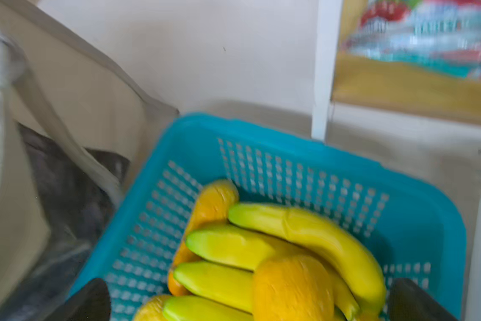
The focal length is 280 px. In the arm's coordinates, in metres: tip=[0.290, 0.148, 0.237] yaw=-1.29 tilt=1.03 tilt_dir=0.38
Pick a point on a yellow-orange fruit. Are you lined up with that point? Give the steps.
Yellow-orange fruit: at (291, 298)
Where the gripper would land if it went straight down: (278, 308)
Error right in the picture ≈ 0.010 m
Error up in the picture ≈ 0.005 m
Picture right, in the arm's axes = (cos(yaw), sin(yaw)) = (cos(-1.29), sin(-1.29)) = (0.277, -0.961)
Picture up, in the arm's axes = (-sin(yaw), cos(yaw)) = (0.961, 0.277)
Move = error right × picture right + error up × picture up = 0.010 × (0.277, -0.961) + 0.005 × (0.961, 0.277) = (0.008, -0.008) m
New position = tip + move = (0.290, 0.148) + (0.008, -0.008) = (0.298, 0.140) m
Length of the move = √(0.008² + (-0.008)²) = 0.011 m
Lined up (within 0.02 m)? 0.011 < 0.02, so yes
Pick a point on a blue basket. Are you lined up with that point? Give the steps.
Blue basket: at (273, 149)
Where the gripper would land if it went straight down: (278, 308)
Error right in the picture ≈ 0.003 m
Error up in the picture ≈ 0.118 m
Picture right, in the arm's axes = (cos(yaw), sin(yaw)) = (cos(-1.29), sin(-1.29)) = (0.277, -0.961)
Picture up, in the arm's axes = (-sin(yaw), cos(yaw)) = (0.961, 0.277)
Move = error right × picture right + error up × picture up = 0.003 × (0.277, -0.961) + 0.118 × (0.961, 0.277) = (0.114, 0.030) m
New position = tip + move = (0.290, 0.148) + (0.114, 0.030) = (0.404, 0.178) m
Length of the move = √(0.114² + 0.030²) = 0.118 m
Lined up (within 0.02 m)? 0.118 ≥ 0.02, so no
